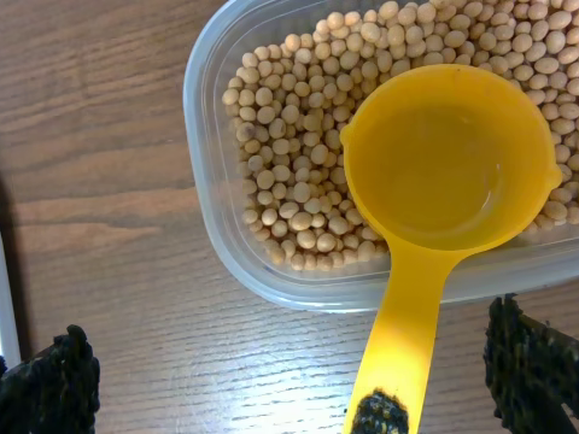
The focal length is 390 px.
Is it the surface at (471, 277) or the surface at (165, 194) that's farther from the camera?
the surface at (165, 194)
Is the empty yellow scoop at pixel (444, 181) nearer than 6 cm to the camera or not? Write 1 for yes and 0 for no.
0
8.6 cm — is the surface at (319, 289) closer than that to the camera? Write 1 for yes and 0 for no.
0
